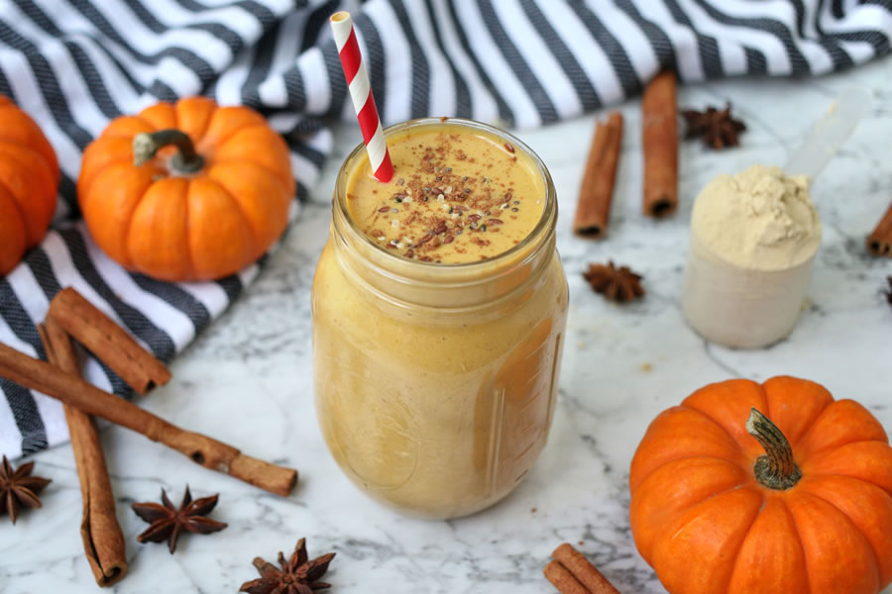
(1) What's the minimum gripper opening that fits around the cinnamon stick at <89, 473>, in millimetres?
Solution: Around 10 millimetres, I'd say.
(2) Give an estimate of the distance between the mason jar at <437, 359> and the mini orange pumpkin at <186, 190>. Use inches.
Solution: That's roughly 6.6 inches.
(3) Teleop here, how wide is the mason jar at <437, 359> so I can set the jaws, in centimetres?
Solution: Best guess: 7.6 centimetres.
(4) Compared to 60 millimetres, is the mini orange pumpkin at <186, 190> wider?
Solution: Yes
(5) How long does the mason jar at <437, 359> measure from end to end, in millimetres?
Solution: I'd say 124 millimetres.
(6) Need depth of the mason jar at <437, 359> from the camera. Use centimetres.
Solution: Close to 42.1 centimetres.
